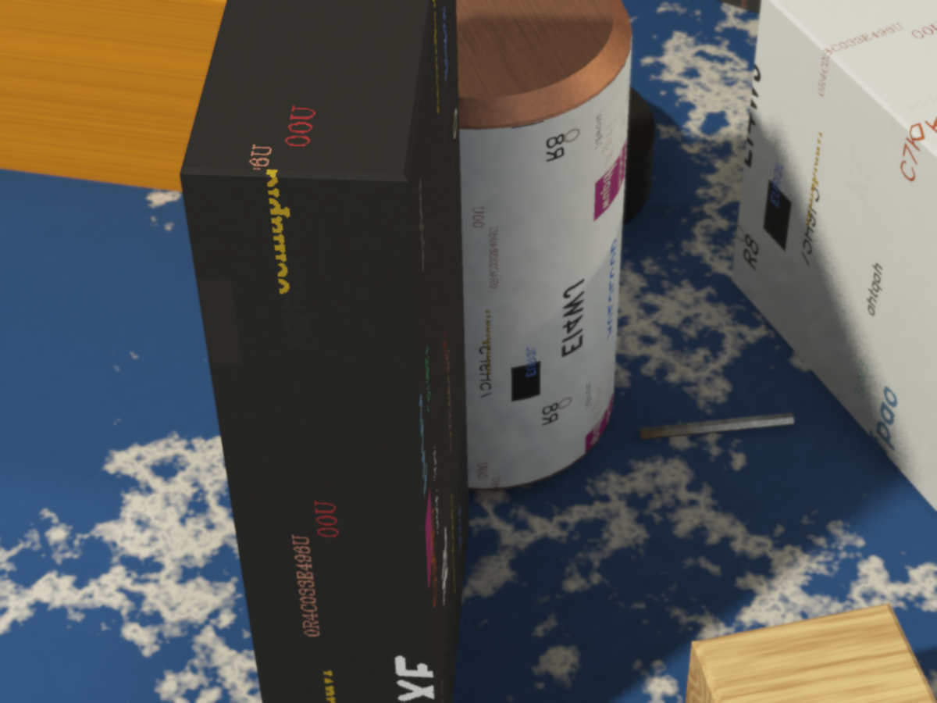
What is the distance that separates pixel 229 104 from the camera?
12.04 inches

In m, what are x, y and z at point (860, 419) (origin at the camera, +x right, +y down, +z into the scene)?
(0.100, 0.017, 0.501)

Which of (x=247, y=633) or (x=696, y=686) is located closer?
(x=696, y=686)

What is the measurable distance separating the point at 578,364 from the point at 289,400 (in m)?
0.148

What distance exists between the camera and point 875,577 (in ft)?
1.537

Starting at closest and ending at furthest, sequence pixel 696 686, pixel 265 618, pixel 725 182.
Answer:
pixel 265 618 → pixel 696 686 → pixel 725 182

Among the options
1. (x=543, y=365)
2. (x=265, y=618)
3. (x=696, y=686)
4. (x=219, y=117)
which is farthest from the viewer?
(x=543, y=365)

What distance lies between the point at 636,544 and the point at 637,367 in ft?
0.198

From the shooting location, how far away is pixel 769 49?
1.577 ft

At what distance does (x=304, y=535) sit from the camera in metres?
0.354

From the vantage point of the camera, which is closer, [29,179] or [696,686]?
[696,686]

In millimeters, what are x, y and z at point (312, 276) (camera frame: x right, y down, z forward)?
(-24, -12, 308)

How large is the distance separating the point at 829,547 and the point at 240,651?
0.469 feet

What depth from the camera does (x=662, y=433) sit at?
0.500 meters

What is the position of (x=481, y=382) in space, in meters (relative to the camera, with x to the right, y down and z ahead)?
(0.003, 0.007, 0.457)

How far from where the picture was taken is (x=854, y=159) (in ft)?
1.515

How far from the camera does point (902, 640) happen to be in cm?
40.2

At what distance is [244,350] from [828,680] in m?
0.148

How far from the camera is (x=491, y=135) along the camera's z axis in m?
0.406

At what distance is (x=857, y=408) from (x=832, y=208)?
55mm

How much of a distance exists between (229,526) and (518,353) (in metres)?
0.088

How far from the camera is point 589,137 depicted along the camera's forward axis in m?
0.418
